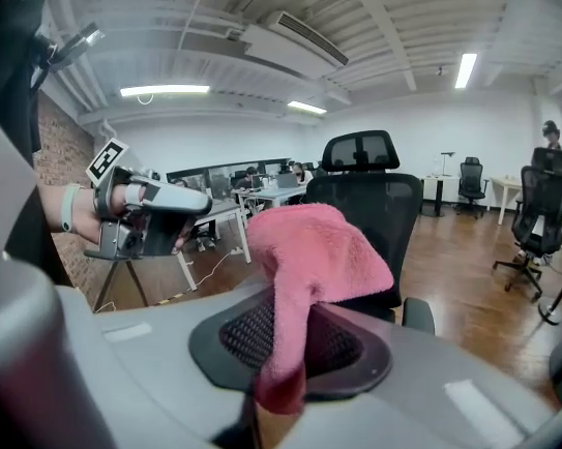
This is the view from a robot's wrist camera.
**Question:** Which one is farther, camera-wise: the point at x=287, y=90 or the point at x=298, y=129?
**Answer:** the point at x=298, y=129

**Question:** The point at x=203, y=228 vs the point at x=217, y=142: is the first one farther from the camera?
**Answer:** no

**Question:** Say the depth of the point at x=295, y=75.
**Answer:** 6.4 ft

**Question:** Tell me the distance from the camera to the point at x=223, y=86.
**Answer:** 7.9 ft

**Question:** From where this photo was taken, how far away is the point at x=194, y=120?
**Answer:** 9.1 ft

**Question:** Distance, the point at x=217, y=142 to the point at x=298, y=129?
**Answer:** 8.8 ft

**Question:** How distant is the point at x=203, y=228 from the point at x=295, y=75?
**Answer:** 10.3 ft

